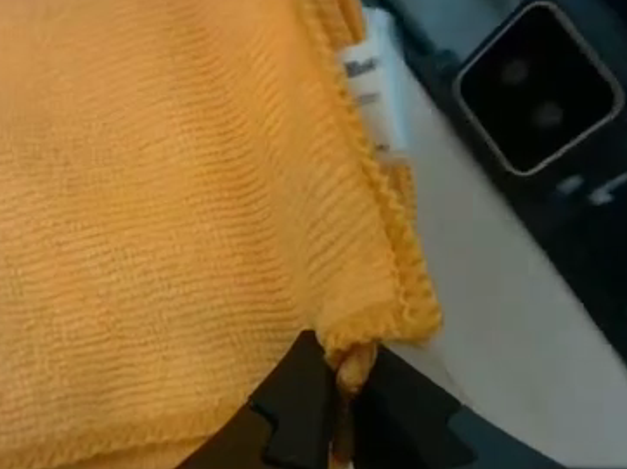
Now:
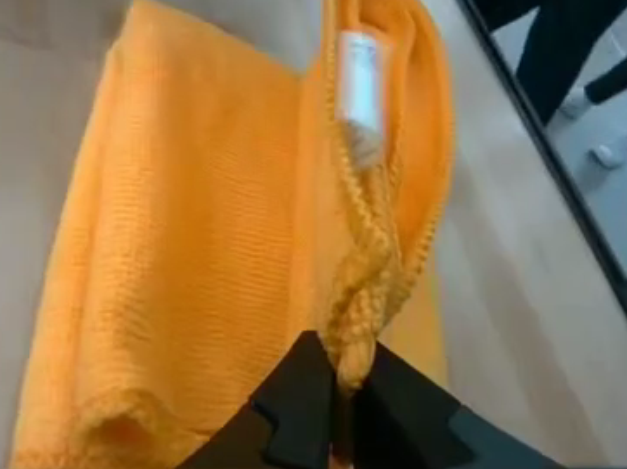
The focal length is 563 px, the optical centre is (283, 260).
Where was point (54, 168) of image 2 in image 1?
out of view
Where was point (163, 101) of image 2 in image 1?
out of view
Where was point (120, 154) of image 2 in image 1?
out of view
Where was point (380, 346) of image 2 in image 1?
on the gripper
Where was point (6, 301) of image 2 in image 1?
out of view
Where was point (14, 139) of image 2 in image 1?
out of view
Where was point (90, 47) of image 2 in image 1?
out of view
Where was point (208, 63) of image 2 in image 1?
out of view
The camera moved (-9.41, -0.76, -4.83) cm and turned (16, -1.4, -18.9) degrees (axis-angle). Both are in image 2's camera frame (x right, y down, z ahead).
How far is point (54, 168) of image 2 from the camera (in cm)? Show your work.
In image 1: out of view, so can't triangulate
Estimated depth ≈ 14.6 cm
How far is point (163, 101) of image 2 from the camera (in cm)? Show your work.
In image 1: out of view, so can't triangulate
Estimated depth ≈ 15.0 cm
